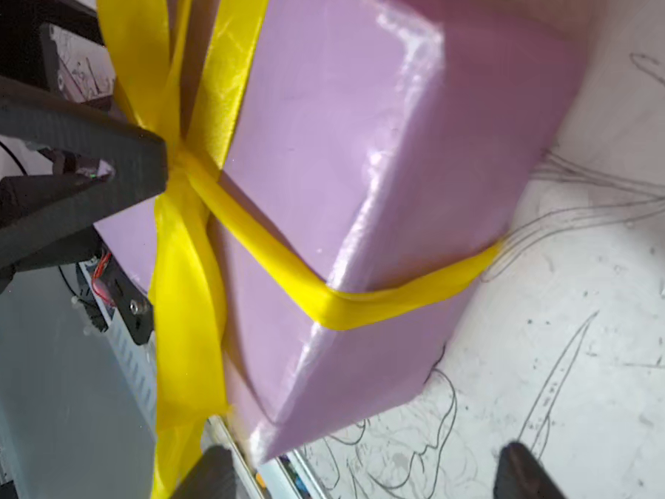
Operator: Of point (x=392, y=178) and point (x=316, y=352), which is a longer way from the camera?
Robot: point (x=316, y=352)
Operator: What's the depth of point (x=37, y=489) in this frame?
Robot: 0.62 m
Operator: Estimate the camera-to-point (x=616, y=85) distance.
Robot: 0.14 m
